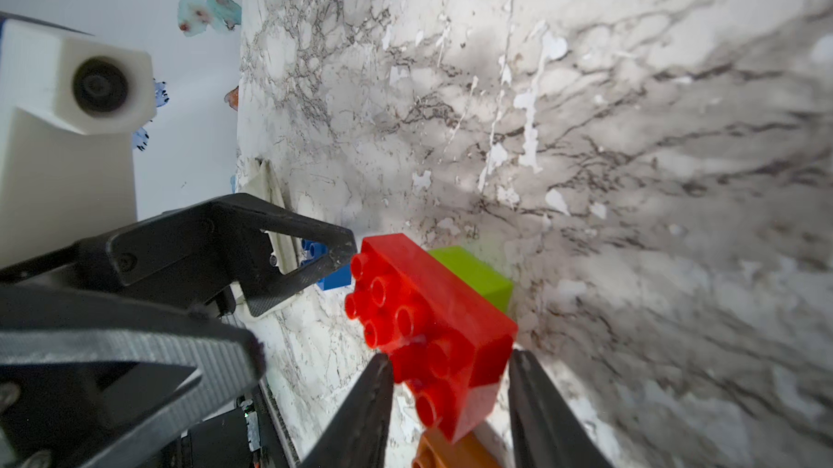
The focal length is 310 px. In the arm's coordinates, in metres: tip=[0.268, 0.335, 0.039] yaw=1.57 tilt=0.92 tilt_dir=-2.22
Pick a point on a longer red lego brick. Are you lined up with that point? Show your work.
Longer red lego brick: pixel (443, 334)
Going straight down, the gripper lands at: (446, 372)
Error right in the image ~ 0.009 m
Error up in the image ~ 0.016 m
Image right, in the arm's axes = (cos(yaw), sin(yaw)) = (cos(1.57), sin(1.57)) = (0.001, 1.000)
Image up, in the arm's axes = (-sin(yaw), cos(yaw)) = (-1.000, 0.001)
Move = error right * image right + error up * image up = 0.009 * (0.001, 1.000) + 0.016 * (-1.000, 0.001) = (-0.016, 0.009) m
New position = tip + move = (0.268, 0.335) + (-0.016, 0.009) = (0.252, 0.344) m
Length of the move = sqrt((-0.016)**2 + 0.009**2) = 0.018 m
Lined up (within 0.02 m)? 0.018 < 0.02, so yes
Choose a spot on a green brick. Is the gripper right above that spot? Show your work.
Green brick: pixel (493, 286)
Going straight down, the gripper lands at: (446, 372)
Error right in the image ~ 0.001 m
Error up in the image ~ 0.022 m
Image right, in the arm's axes = (cos(yaw), sin(yaw)) = (cos(1.57), sin(1.57)) = (0.001, 1.000)
Image up, in the arm's axes = (-sin(yaw), cos(yaw)) = (-1.000, 0.001)
Move = error right * image right + error up * image up = 0.001 * (0.001, 1.000) + 0.022 * (-1.000, 0.001) = (-0.022, 0.001) m
New position = tip + move = (0.268, 0.335) + (-0.022, 0.001) = (0.246, 0.336) m
Length of the move = sqrt((-0.022)**2 + 0.001**2) = 0.022 m
Lined up (within 0.02 m)? 0.022 >= 0.02, so no
